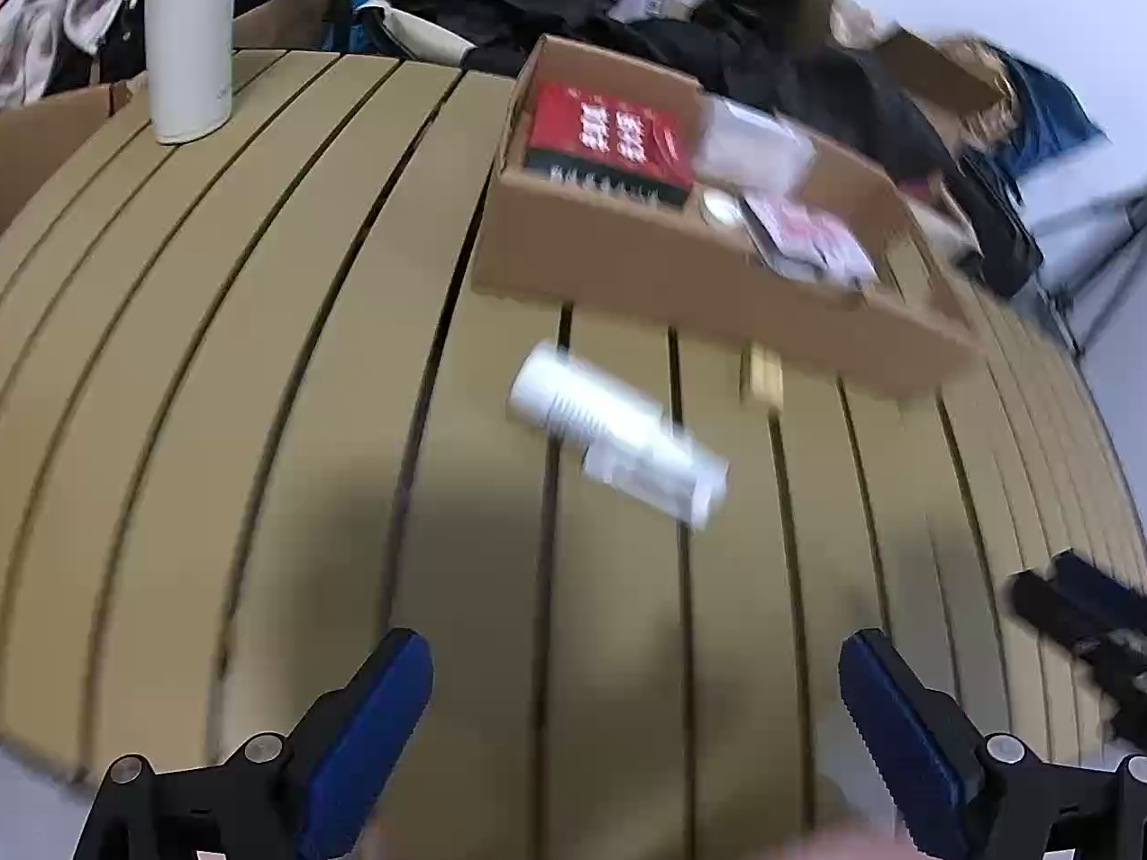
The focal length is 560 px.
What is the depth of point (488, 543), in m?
0.201
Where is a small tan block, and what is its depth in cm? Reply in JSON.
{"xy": [761, 372], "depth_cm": 28.4}
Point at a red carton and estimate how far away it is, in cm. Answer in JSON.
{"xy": [605, 142], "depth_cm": 29.6}
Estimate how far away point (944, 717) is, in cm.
7.4
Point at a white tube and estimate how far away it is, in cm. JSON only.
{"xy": [615, 434], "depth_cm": 21.6}
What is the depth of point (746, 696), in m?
0.212
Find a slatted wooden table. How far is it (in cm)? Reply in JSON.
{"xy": [189, 449], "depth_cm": 16.7}
